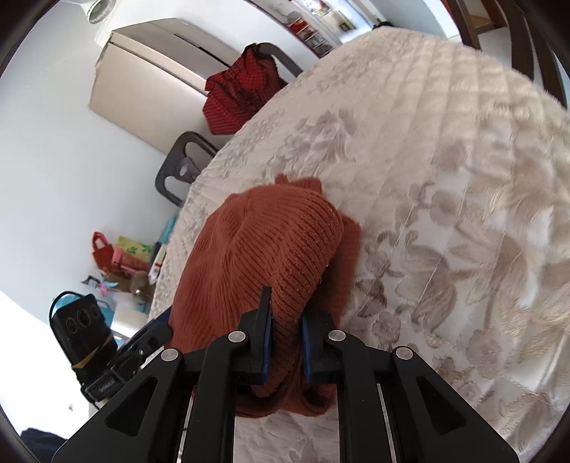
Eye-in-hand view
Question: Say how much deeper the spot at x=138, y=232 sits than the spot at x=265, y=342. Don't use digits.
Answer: eighty-four centimetres

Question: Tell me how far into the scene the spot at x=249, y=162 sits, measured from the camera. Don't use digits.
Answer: thirty-five centimetres

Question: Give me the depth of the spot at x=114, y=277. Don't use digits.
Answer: sixty-six centimetres

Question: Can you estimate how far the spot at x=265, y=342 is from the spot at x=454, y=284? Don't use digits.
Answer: nine centimetres

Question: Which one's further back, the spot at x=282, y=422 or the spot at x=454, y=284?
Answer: the spot at x=282, y=422

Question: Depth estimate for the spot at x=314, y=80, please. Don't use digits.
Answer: thirty-three centimetres

